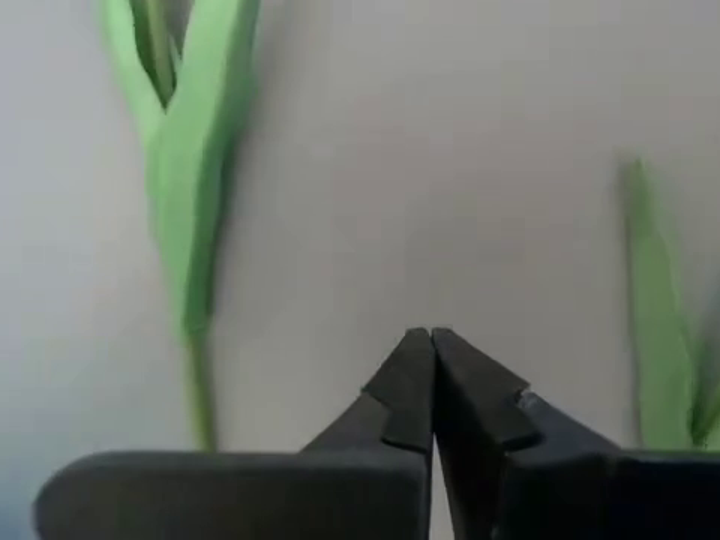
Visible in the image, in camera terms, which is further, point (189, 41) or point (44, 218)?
point (44, 218)

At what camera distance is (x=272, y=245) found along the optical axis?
5.45 inches

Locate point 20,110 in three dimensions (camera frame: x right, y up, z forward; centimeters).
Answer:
(-9.3, 4.4, 13.8)

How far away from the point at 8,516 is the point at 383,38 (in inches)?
7.21

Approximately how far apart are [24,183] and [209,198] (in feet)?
0.179

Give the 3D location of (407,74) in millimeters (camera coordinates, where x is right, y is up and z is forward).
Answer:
(13, 52, 130)

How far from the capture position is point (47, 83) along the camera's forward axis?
0.446 ft

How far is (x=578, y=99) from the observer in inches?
5.02

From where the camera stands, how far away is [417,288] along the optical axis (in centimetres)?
13.8

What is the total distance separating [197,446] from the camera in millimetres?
148

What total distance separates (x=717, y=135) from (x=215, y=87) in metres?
0.133

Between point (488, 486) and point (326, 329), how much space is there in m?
0.082

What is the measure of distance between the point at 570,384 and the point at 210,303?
108 millimetres

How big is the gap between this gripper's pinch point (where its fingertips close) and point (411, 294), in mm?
32

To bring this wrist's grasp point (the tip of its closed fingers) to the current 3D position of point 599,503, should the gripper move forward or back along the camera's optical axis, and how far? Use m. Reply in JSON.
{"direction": "back", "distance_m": 0.072}

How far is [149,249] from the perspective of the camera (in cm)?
14.1

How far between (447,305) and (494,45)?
0.071 metres

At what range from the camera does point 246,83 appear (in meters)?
0.129

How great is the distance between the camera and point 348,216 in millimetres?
136

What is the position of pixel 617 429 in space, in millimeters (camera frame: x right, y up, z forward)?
(77, -48, 140)

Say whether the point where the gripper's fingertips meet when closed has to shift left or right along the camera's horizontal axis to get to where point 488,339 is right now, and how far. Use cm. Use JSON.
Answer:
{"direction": "right", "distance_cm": 2.1}

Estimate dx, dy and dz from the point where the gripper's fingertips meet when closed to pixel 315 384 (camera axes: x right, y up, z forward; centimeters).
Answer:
(-2.9, -1.4, 3.5)

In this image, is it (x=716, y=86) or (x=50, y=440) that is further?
(x=50, y=440)

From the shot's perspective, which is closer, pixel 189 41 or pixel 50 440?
pixel 189 41

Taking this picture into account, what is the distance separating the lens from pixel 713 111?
0.126 m
